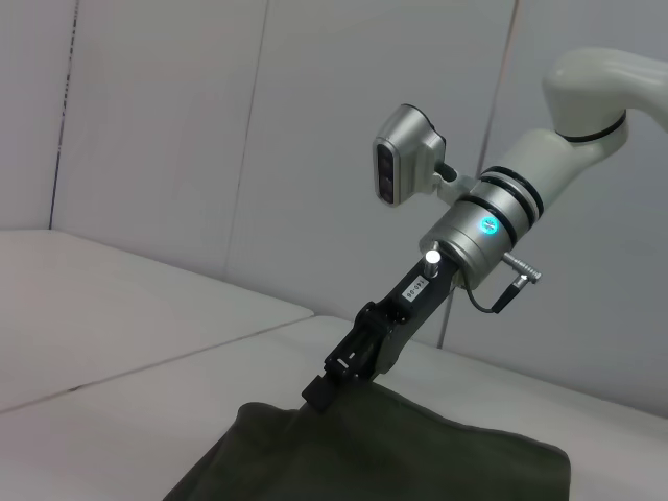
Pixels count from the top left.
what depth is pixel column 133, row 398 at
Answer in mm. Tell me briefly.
The camera is separated from pixel column 133, row 398 by 540 millimetres.

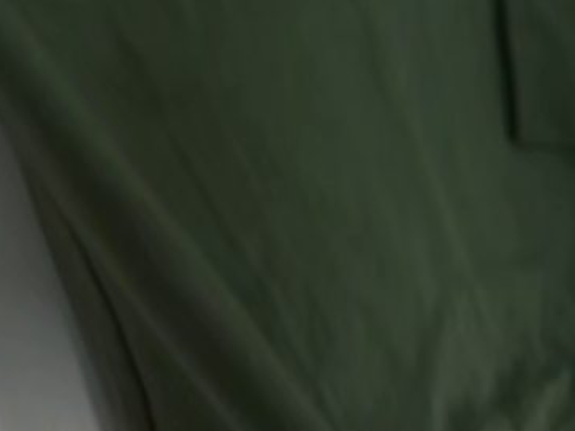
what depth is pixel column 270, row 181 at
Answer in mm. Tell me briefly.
The camera is separated from pixel column 270, row 181 by 305 millimetres.

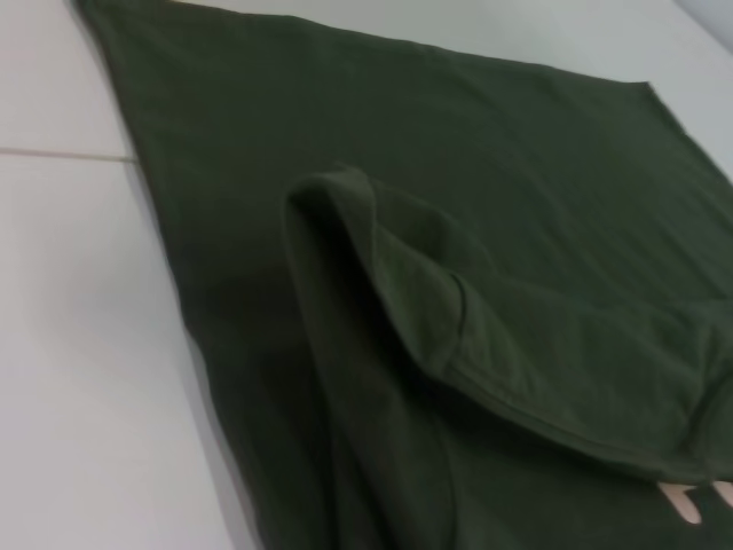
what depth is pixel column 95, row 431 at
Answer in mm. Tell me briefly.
The camera is separated from pixel column 95, row 431 by 226 millimetres.

